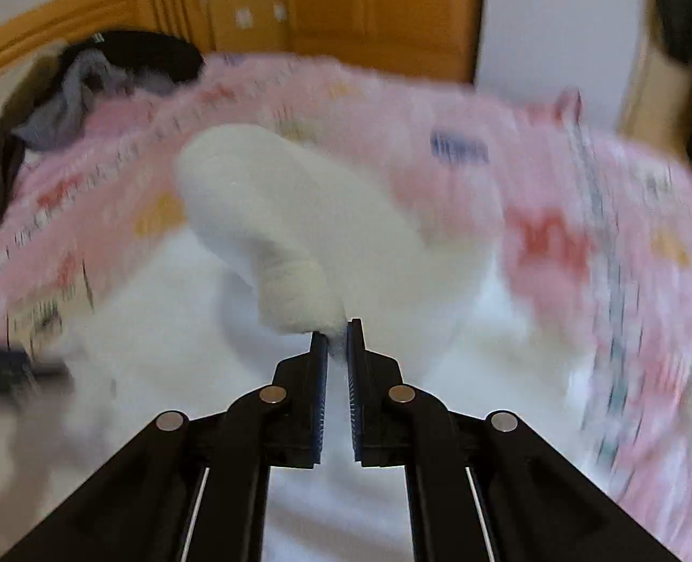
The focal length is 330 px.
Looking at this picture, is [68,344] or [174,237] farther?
[174,237]

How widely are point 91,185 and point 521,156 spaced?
857mm

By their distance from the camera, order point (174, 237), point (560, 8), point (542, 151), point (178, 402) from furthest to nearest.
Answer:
1. point (560, 8)
2. point (542, 151)
3. point (174, 237)
4. point (178, 402)

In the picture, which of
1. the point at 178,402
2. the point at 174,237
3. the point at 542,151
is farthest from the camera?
the point at 542,151

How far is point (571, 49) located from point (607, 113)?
0.364m

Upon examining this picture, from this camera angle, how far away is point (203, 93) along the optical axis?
818 millimetres

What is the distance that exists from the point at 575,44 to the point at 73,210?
6.392 ft

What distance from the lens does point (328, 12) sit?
1344 millimetres

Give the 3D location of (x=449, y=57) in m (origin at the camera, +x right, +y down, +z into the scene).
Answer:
(0.499, -1.041, 1.275)

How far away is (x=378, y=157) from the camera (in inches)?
21.32

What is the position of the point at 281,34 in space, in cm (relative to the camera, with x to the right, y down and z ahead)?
(-35.7, -137.6, 148.4)

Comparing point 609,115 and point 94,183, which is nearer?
point 94,183

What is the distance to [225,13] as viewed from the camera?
3.741ft

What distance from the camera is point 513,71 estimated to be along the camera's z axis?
4.240ft

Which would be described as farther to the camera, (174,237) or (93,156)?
(93,156)

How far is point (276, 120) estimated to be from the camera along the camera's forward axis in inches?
25.89

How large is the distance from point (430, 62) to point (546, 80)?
0.606 m

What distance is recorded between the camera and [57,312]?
319mm

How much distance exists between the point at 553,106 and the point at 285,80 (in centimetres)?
134.7

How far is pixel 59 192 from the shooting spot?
493 mm

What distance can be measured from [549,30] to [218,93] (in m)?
1.507

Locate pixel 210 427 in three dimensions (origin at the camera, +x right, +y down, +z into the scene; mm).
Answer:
(-32, 36, 70)

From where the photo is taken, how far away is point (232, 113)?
27.36 inches
